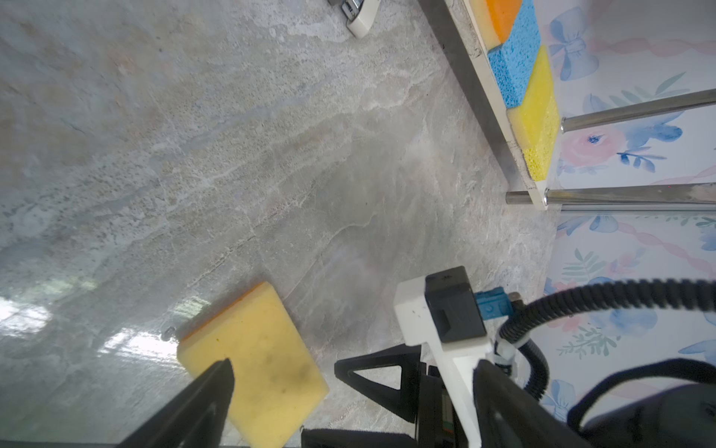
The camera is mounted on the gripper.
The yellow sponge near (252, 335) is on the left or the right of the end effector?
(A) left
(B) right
(A) left

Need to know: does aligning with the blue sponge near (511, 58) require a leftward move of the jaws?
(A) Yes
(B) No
(B) No

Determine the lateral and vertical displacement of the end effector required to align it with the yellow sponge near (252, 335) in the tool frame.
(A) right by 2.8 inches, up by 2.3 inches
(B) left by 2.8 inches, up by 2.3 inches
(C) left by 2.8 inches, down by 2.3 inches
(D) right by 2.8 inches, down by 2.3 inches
(C) left by 2.8 inches, down by 2.3 inches

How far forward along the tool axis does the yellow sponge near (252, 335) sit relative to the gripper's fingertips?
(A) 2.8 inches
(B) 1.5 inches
(A) 2.8 inches

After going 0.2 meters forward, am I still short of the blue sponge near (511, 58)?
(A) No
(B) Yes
(B) Yes

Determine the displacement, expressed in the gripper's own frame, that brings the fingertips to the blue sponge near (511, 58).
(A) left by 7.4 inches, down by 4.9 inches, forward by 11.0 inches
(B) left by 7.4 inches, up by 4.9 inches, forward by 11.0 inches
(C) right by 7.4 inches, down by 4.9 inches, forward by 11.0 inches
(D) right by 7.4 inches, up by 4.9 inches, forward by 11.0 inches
(D) right by 7.4 inches, up by 4.9 inches, forward by 11.0 inches

